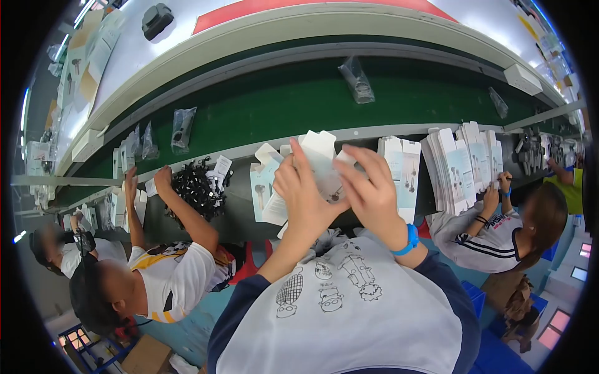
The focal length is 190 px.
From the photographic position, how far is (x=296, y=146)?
0.894 feet

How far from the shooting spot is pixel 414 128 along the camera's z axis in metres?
0.603

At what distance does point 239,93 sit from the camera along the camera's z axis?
64.4 centimetres

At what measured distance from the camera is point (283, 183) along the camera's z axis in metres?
0.293

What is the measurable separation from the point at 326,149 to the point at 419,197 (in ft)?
1.825

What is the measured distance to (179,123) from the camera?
622 millimetres

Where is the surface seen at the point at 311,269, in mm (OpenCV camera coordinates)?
(10, 129, 290)

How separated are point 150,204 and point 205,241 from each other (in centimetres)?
51.3

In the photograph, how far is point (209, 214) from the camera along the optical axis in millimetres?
656

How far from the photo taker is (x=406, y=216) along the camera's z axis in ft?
1.679

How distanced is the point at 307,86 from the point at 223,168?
1.411ft

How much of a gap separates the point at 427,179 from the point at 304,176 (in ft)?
1.830

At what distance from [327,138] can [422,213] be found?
61.0 cm

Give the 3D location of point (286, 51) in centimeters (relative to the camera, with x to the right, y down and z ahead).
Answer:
(-7.4, -53.1, 59.8)

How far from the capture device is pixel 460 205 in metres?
0.467

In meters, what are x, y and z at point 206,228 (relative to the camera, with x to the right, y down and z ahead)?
(-0.297, 0.120, 0.512)

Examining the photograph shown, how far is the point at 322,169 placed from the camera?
306mm
